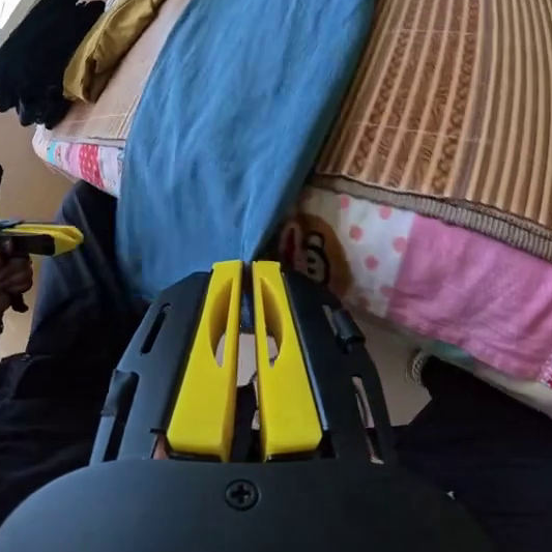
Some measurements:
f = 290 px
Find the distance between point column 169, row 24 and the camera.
approximately 31.8 cm
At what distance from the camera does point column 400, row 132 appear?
approximately 14.7 cm
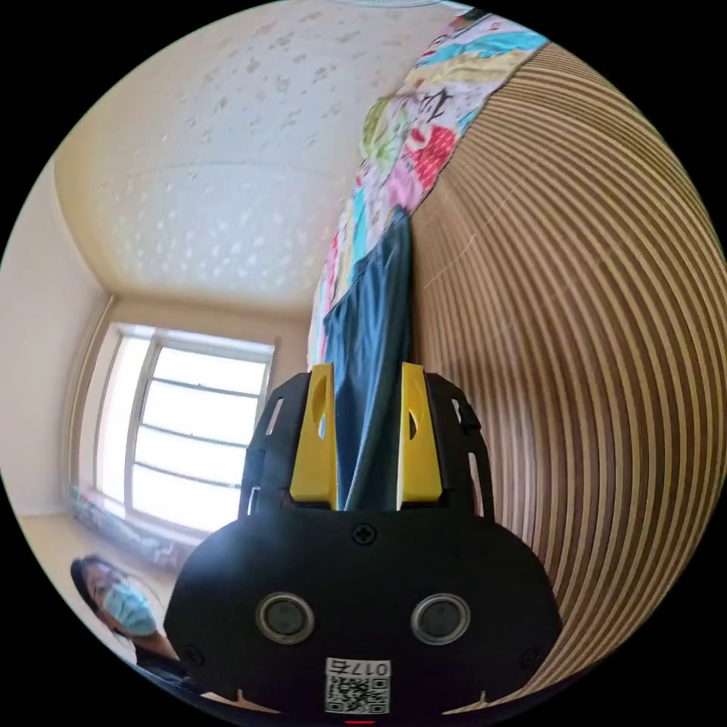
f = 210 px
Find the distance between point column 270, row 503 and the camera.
approximately 5.6 cm
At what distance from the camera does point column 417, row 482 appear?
approximately 6.3 cm
